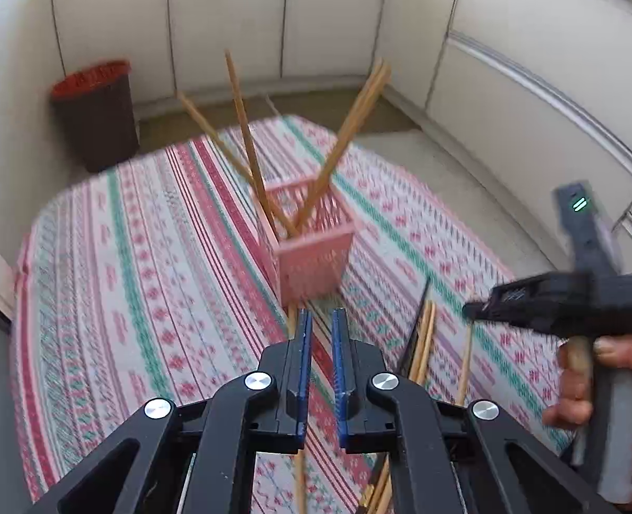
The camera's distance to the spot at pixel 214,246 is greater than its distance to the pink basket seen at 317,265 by 7.9 centimeters.
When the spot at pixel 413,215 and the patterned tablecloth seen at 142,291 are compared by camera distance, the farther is the spot at pixel 413,215.
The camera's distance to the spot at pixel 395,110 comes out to 120.1 centimeters.
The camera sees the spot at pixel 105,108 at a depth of 68.3 centimeters.
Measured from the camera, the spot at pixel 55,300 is 29.2 centimeters away.
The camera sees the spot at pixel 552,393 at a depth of 26.9 centimeters.
